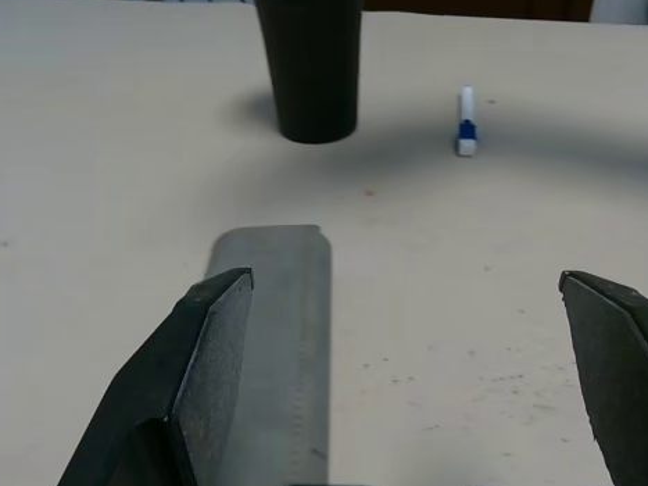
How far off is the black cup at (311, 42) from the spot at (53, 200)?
Roughly 19.0 centimetres
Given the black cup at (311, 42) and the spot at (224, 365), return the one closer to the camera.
The spot at (224, 365)
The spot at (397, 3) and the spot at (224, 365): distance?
Roughly 199.0 centimetres
